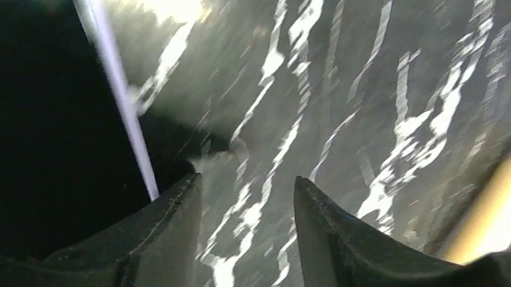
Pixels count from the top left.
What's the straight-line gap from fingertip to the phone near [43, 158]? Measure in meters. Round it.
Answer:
approx. 0.07 m
